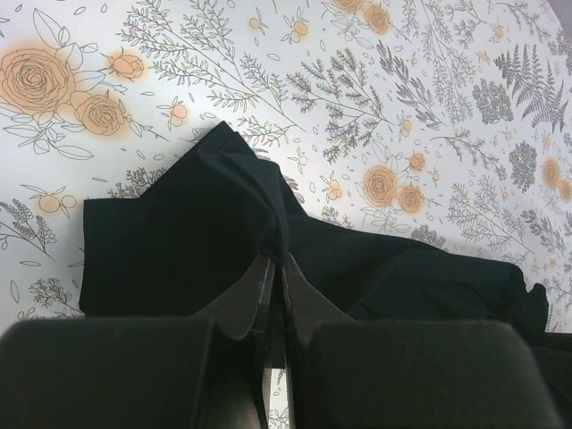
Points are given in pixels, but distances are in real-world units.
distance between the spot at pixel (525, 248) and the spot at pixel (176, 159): 426 mm
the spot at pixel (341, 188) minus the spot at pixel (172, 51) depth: 62 mm
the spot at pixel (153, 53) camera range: 247 mm
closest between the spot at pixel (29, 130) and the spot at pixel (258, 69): the spot at pixel (29, 130)
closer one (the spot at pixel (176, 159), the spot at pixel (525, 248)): the spot at pixel (176, 159)
